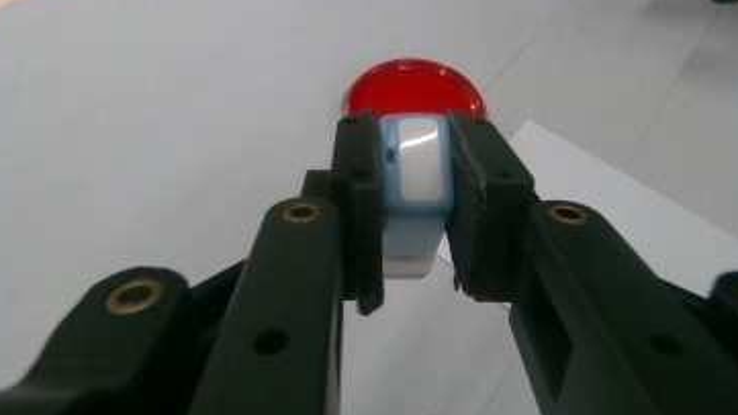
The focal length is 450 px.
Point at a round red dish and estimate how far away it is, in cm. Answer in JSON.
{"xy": [407, 84], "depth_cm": 25.4}
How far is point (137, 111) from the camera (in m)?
0.253
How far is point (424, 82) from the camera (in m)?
0.256
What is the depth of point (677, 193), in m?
0.236
